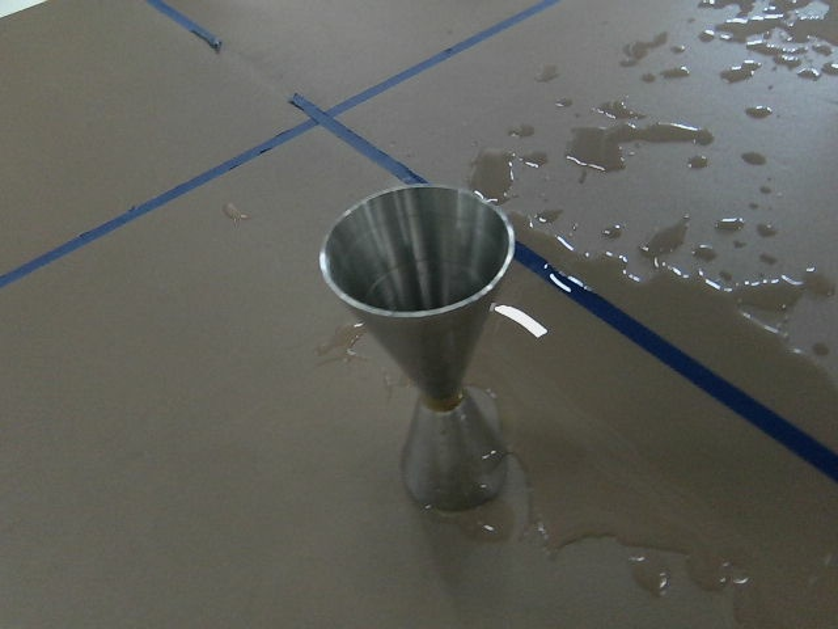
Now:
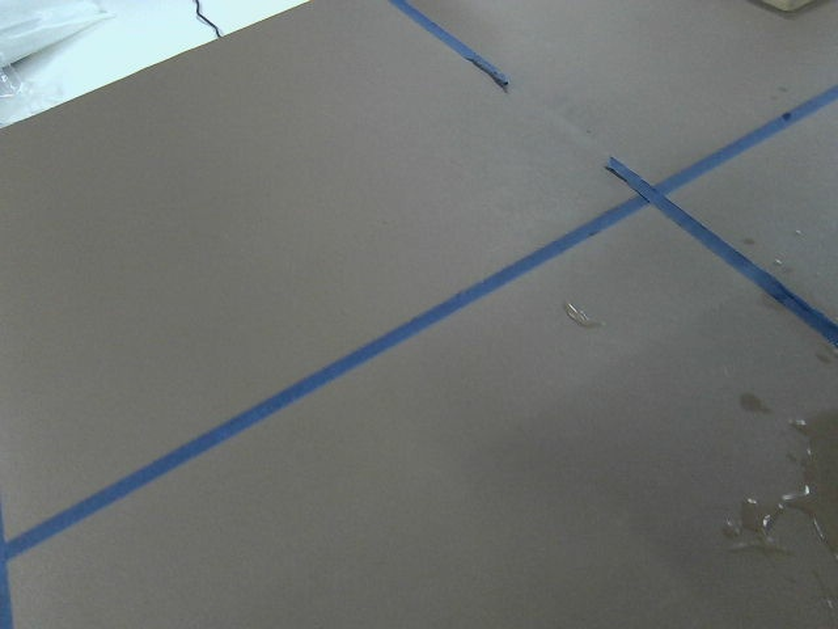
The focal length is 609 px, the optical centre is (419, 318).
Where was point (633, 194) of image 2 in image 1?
[306, 119]
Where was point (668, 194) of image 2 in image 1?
[336, 116]
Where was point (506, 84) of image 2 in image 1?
[217, 46]
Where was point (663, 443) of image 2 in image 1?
[281, 297]
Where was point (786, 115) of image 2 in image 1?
[448, 50]
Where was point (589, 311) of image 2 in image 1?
[245, 208]
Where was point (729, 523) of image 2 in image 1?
[321, 347]
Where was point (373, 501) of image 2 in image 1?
[7, 382]
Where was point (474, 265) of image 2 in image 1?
[153, 186]
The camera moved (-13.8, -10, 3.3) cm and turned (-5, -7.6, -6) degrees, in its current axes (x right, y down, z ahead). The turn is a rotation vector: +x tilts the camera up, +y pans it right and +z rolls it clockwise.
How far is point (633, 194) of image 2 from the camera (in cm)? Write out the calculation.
Match in image 1: (306, 119)
Lens distortion: small
With the camera's turn undone = (306, 119) rotated by (5, 7.6, 6) degrees = (410, 55)
Parallax in x = 410 - 633 = -223 px
Pixels from centre = 410 - 419 = -9 px
Depth = (focal length × move right - pixels from centre × move ahead) / parallax = (609 × (-13.8) - (-9) × 3.3) / (-223) = (-8404.2 - (-29.7)) / (-223) = -8374.5 / (-223) = 37.6 cm
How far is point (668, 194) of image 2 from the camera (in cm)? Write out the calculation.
Match in image 1: (336, 116)
Lens distortion: small
With the camera's turn undone = (336, 116) rotated by (5, 7.6, 6) degrees = (441, 53)
Parallax in x = 441 - 668 = -227 px
Pixels from centre = 441 - 419 = 22 px
Depth = (focal length × move right - pixels from centre × move ahead) / parallax = (609 × (-13.8) - 22 × 3.3) / (-227) = (-8404.2 - 72.6) / (-227) = -8476.8 / (-227) = 37.3 cm
